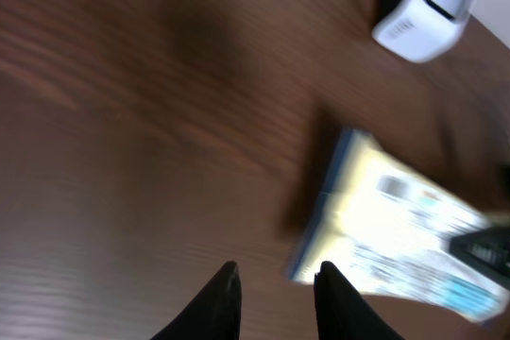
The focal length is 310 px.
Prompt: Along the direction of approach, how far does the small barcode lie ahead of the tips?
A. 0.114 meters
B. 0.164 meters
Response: B. 0.164 meters

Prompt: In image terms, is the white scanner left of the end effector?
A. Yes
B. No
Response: B. No

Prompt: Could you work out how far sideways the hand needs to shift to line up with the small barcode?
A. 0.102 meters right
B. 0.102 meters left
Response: A. 0.102 meters right

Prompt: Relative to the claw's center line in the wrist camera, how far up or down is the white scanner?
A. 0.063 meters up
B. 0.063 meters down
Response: A. 0.063 meters up

